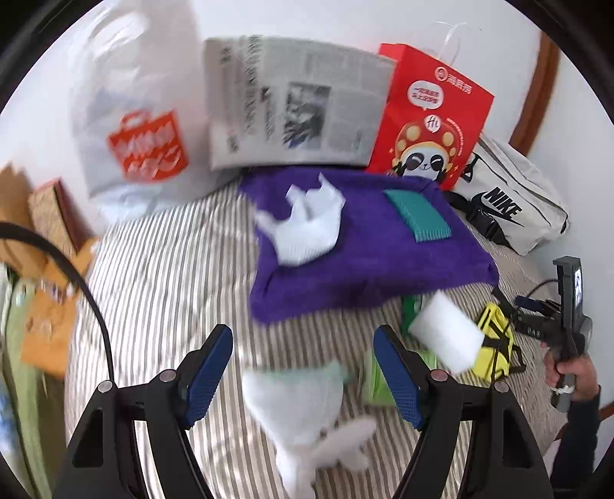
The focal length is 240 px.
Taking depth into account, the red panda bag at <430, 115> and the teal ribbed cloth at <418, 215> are 186 mm apart.
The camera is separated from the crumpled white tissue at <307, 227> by 244 mm.
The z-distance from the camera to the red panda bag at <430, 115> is 301 mm.
